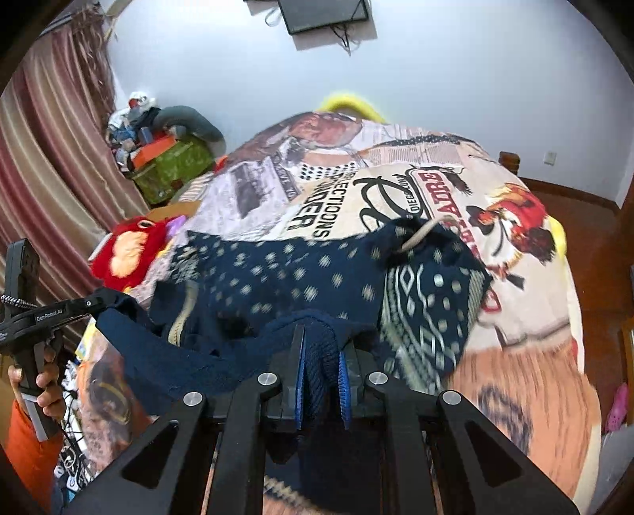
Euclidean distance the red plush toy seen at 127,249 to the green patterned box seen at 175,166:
100.2 cm
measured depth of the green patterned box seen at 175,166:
122.5 cm
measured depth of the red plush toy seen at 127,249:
50.1 cm
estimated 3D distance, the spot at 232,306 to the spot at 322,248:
12.3 cm
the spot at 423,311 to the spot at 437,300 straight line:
1.6 cm
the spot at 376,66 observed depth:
86.9 cm
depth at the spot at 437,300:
18.9 cm
